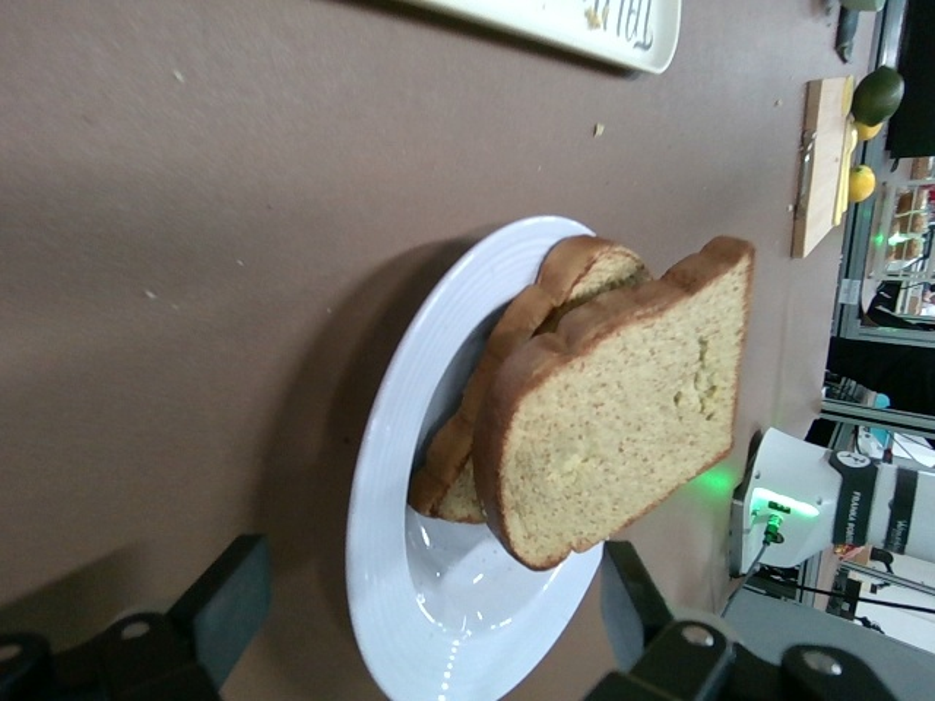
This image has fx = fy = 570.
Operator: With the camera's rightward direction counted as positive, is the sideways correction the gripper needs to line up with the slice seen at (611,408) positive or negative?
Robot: positive
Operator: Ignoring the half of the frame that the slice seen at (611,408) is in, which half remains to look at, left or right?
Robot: left
